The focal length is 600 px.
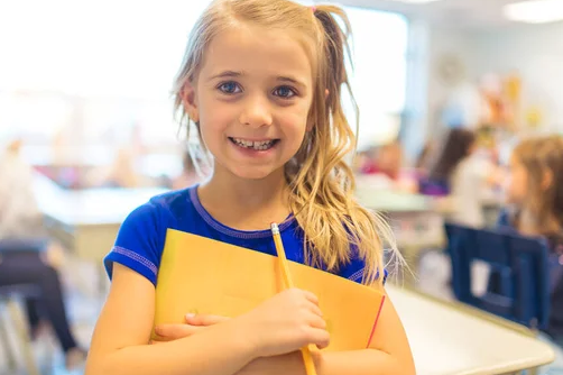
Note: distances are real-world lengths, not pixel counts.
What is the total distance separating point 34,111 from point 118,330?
568 centimetres

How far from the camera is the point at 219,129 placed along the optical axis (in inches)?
32.8

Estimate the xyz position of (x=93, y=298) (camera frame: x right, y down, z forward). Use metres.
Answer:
(-1.30, 0.77, 4.19)

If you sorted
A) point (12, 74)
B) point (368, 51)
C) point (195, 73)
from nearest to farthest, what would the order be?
1. point (195, 73)
2. point (12, 74)
3. point (368, 51)

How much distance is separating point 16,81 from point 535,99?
21.5 feet

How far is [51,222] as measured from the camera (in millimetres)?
3177

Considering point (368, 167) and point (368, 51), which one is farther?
point (368, 51)

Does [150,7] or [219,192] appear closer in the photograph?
[219,192]

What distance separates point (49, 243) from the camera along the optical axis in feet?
10.0

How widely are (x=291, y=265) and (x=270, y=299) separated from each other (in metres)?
0.08

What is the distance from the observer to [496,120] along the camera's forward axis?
27.3 feet

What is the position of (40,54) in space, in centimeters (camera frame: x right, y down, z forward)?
(-236, -130, 593)

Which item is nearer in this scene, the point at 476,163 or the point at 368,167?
the point at 476,163

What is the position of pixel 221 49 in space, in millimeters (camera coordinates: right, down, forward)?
(-82, -189, 821)

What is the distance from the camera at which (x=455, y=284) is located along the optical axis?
7.23 feet

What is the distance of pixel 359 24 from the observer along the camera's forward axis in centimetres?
747

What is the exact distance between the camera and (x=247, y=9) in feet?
2.75

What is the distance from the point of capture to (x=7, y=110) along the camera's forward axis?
5.78 metres

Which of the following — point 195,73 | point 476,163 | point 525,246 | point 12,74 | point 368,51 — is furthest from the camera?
point 368,51

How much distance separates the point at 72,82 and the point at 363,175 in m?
3.10

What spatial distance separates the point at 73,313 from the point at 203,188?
325cm

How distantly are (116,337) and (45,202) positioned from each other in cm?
304

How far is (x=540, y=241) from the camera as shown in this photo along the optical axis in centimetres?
181
